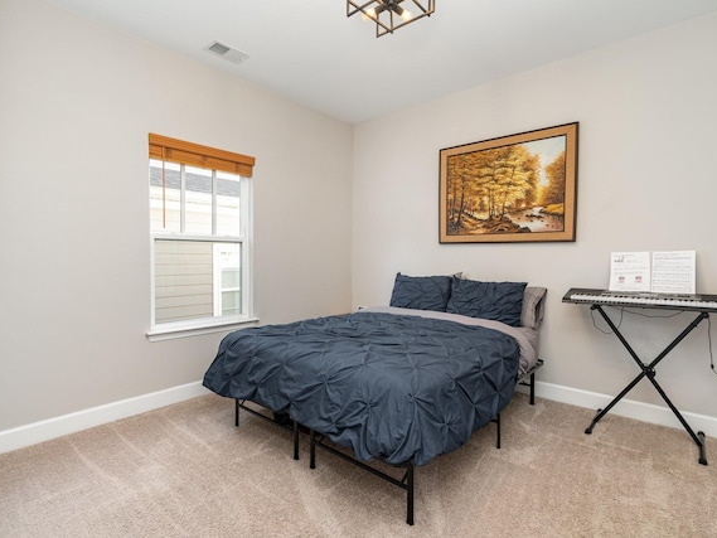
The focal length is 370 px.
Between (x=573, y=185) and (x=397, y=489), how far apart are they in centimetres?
258

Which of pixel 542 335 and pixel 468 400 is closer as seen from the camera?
pixel 468 400

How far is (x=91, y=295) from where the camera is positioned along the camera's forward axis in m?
2.52

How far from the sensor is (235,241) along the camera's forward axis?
11.2 feet

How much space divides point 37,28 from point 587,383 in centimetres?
459

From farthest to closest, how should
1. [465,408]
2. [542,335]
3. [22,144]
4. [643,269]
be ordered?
[542,335] > [643,269] > [22,144] > [465,408]

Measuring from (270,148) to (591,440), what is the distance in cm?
350

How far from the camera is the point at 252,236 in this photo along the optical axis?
11.4 feet

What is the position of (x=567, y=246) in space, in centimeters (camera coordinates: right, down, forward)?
(170, -19, 306)

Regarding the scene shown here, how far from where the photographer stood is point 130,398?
8.89 ft

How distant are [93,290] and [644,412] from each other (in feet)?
13.2

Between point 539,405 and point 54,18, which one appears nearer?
point 54,18

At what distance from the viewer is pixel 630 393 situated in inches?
111

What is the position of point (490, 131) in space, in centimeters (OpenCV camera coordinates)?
(121, -126, 343)

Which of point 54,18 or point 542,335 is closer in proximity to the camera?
point 54,18

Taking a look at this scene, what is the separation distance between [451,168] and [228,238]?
2.24 meters

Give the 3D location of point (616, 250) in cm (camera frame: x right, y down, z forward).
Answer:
(194, -14, 283)

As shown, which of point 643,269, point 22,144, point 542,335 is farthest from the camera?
point 542,335

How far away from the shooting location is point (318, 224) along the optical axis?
13.5ft

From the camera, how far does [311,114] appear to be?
3993 mm

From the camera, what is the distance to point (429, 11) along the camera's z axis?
1.95 m

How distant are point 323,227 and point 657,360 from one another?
122 inches

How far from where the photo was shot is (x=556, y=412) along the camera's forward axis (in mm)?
2876
